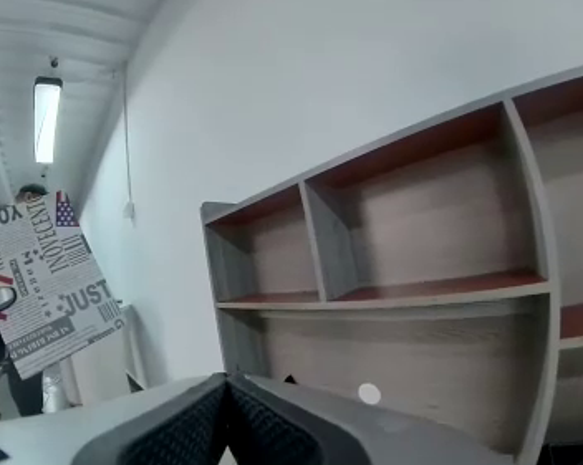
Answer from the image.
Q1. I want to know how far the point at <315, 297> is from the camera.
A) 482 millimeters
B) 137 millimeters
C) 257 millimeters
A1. A)

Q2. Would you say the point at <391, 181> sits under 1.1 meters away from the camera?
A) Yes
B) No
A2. A)

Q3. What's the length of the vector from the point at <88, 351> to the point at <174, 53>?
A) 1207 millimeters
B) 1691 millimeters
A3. B)

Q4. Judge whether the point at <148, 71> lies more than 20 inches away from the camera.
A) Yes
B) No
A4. A)

